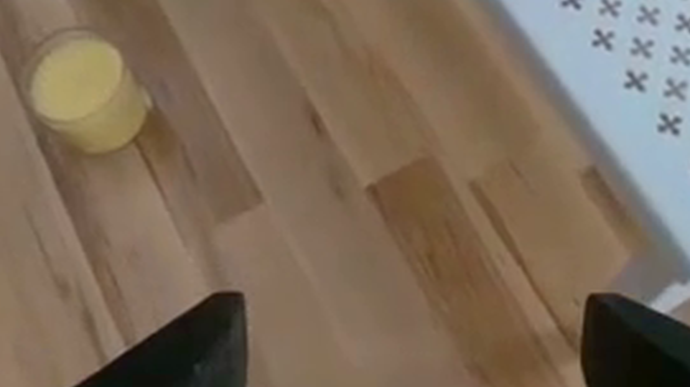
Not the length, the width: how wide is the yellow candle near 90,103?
roughly 5.8 centimeters
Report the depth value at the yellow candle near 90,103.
It's about 37.9 centimeters away.
